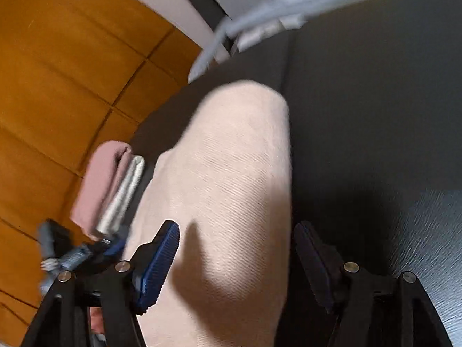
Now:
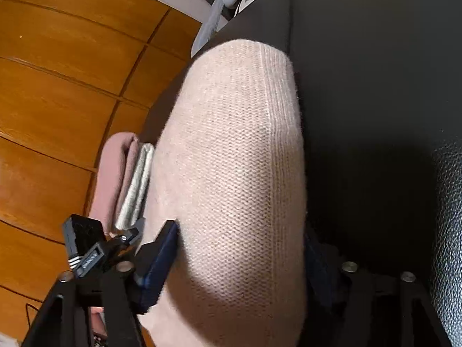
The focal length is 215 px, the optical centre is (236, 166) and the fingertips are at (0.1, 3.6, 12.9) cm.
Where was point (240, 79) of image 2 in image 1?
[250, 115]
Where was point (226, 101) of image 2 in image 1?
[238, 129]
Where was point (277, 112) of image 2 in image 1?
[276, 144]
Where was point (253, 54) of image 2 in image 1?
[261, 96]
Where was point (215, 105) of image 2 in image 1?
[229, 131]
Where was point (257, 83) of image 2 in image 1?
[263, 120]
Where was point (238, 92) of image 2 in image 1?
[248, 124]
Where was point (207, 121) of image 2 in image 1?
[223, 142]
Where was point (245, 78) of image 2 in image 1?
[254, 114]
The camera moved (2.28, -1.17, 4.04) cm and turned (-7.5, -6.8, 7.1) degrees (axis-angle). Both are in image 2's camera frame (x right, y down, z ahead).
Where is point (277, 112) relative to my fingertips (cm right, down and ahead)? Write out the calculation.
Match in image 1: (276, 144)
Lens distortion: small
With the camera's turn undone = (276, 144) rotated by (7.5, 6.8, -7.1) degrees = (299, 107)
Disparity in x = 299 - 277 = 22 px
Pixels from centre = 299 - 236 = 63 px
Depth = (focal length * move right - pixels from centre * move ahead) / disparity = (215 * 2.28 - 63 * 4.04) / 22 = (490.2 - 254.52) / 22 = 235.68 / 22 = 10.7 cm
Right of the camera = (x - centre x) * depth / focal length = (277 - 236) * 10.7 / 215 = 2.0 cm
Down from the camera = (y - centre y) * depth / focal length = (112 - 166) * 10.7 / 215 = -2.7 cm
From the fingertips = (right, down, depth) - fingertips = (2.0, -2.7, 10.7) - (0.1, 3.6, 12.9) = (1.9, -6.3, -2.2) cm
Would closing now pinch that exact spot? no
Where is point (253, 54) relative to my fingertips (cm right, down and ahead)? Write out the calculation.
Match in image 1: (261, 96)
Lens distortion: noticeable, but triangulation still works here
With the camera's turn undone = (261, 96) rotated by (7.5, 6.8, -7.1) degrees = (278, 57)
Disparity in x = 278 - 253 = 25 px
Pixels from centre = 278 - 236 = 42 px
Depth = (focal length * move right - pixels from centre * move ahead) / disparity = (215 * 2.28 - 42 * 4.04) / 25 = (490.2 - 169.68) / 25 = 320.52 / 25 = 12.8 cm
Right of the camera: about 1.2 cm
Down from the camera: about -7.4 cm
From the fingertips = (right, down, depth) - fingertips = (1.2, -7.4, 12.8) - (0.1, 3.6, 12.9) = (1.1, -11.0, -0.1) cm
Would closing now pinch that exact spot? no
